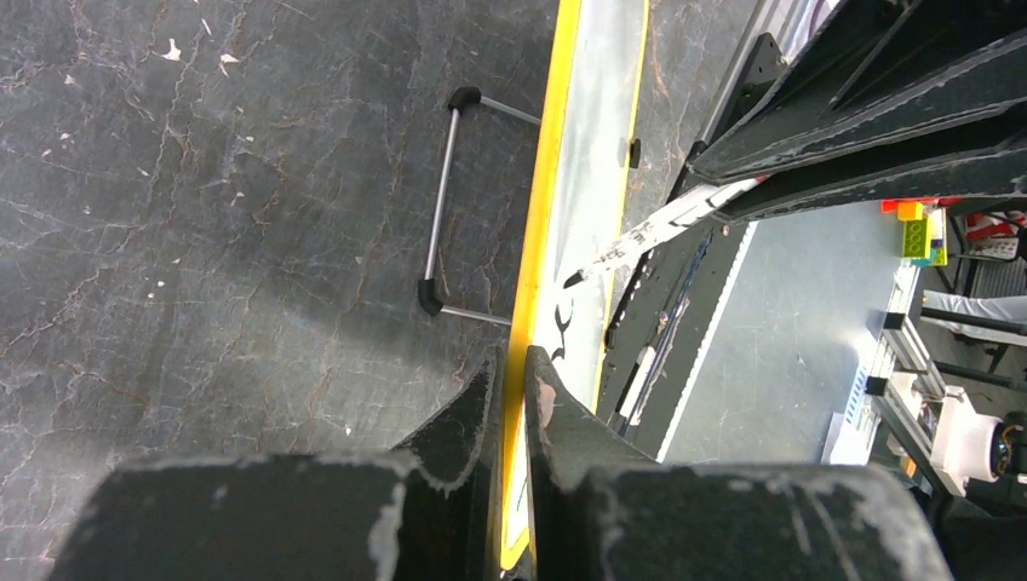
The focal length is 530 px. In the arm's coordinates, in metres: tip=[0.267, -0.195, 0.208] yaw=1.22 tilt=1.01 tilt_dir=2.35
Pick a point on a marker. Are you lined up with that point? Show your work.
Marker: at (704, 199)
Going straight down, the gripper lands at: (330, 321)
Offset right in the image ≈ 0.057 m
Offset up in the image ≈ 0.046 m
Image right, in the arm's axes = (cos(yaw), sin(yaw)) = (cos(1.22), sin(1.22)) = (0.344, 0.939)
Image up, in the arm's axes = (-sin(yaw), cos(yaw)) = (-0.939, 0.344)
Move = offset right × image right + offset up × image up = 0.057 × (0.344, 0.939) + 0.046 × (-0.939, 0.344) = (-0.024, 0.069) m
Target = tip + move = (0.267, -0.195) + (-0.024, 0.069) = (0.243, -0.126) m
Distance to move = √((-0.024)² + 0.069²) = 0.073 m
Lined up (within 0.02 m)? 0.073 ≥ 0.02, so no
